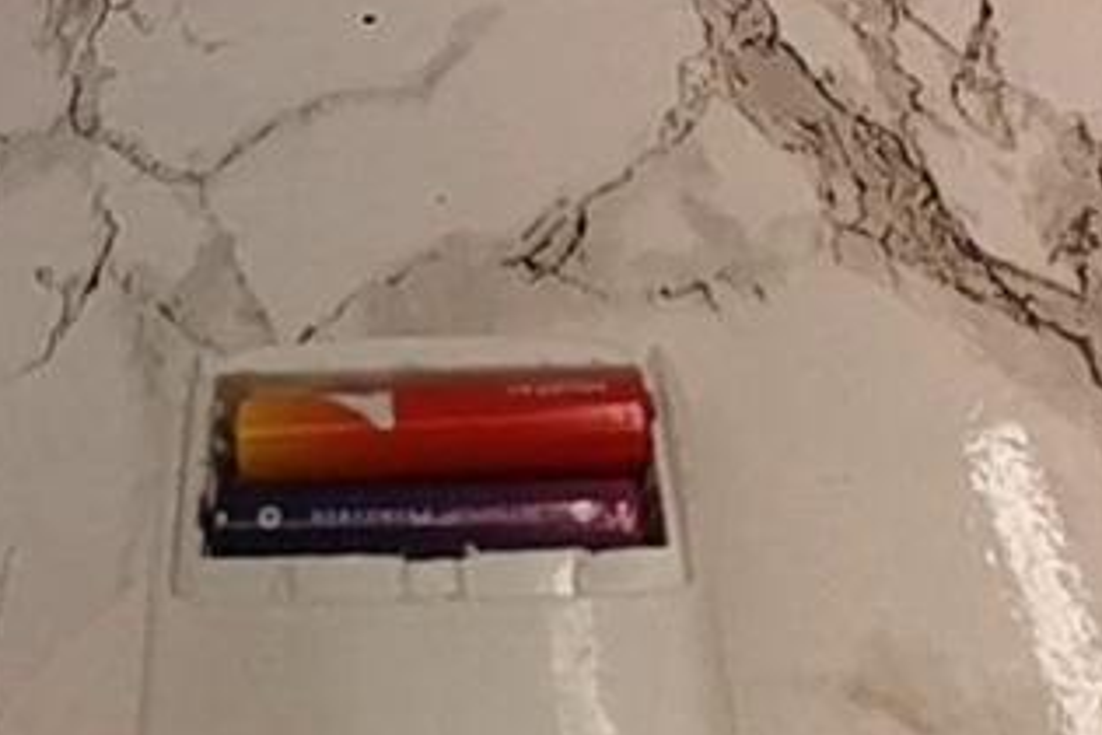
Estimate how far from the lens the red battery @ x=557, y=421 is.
roughly 11.6 cm

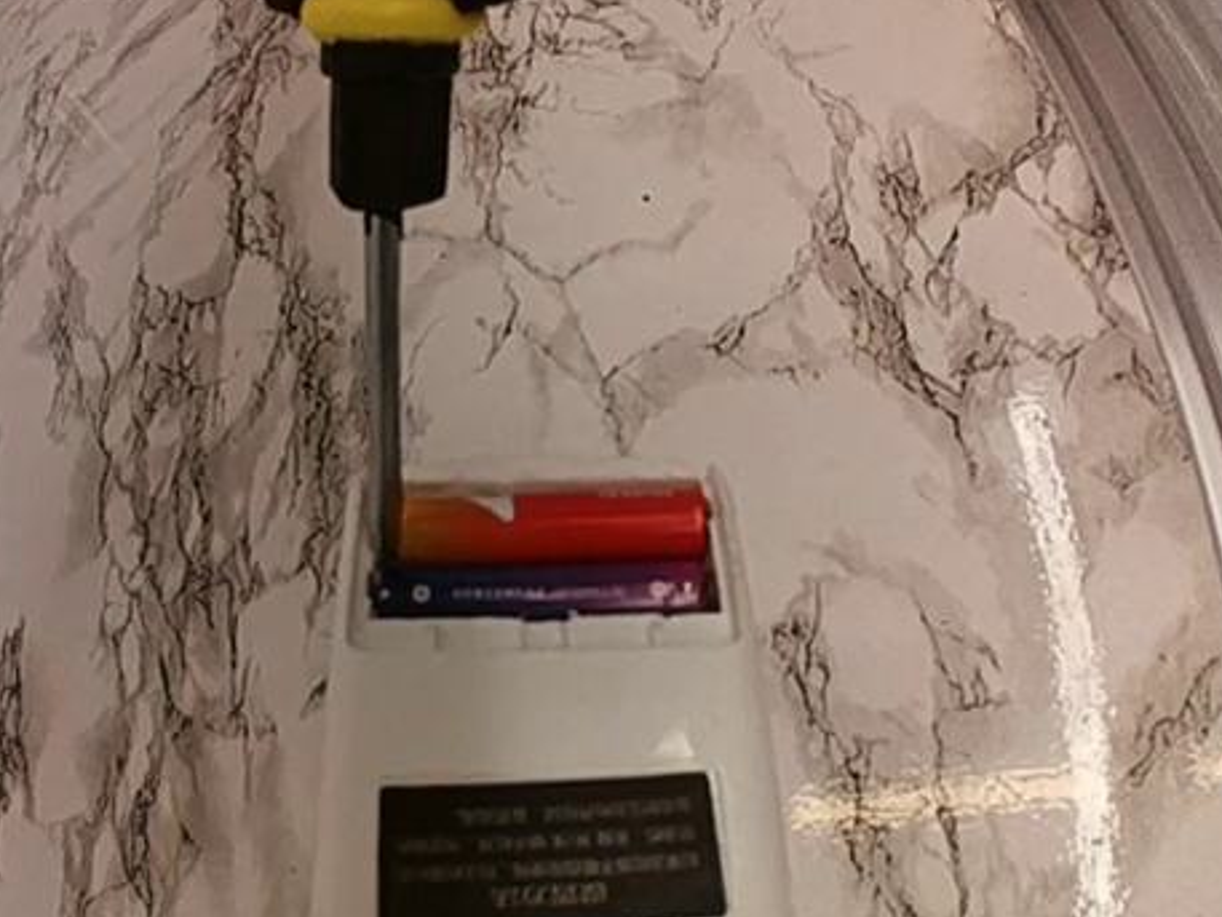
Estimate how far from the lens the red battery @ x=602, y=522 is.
roughly 12.2 cm

